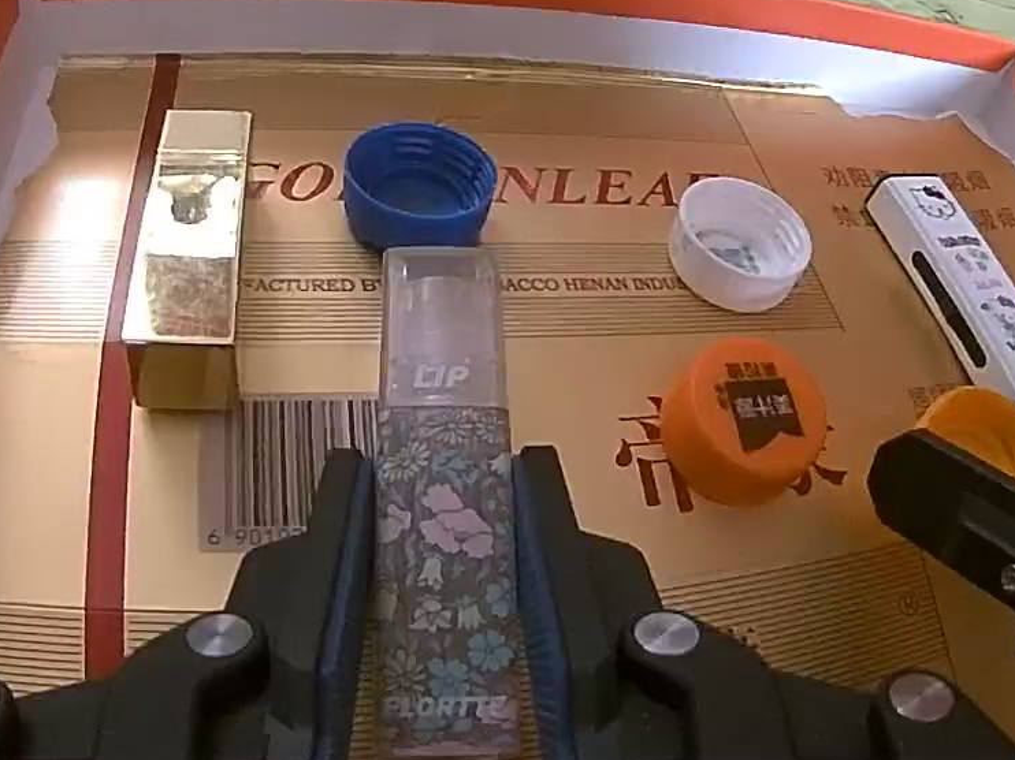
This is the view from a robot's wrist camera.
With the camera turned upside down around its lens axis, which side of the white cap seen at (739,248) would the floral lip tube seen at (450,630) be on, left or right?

Right

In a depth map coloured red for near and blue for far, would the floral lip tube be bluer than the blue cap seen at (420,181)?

No

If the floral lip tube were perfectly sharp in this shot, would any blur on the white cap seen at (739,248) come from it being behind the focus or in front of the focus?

Behind the focus

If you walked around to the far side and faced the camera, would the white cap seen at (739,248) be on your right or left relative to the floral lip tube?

Left

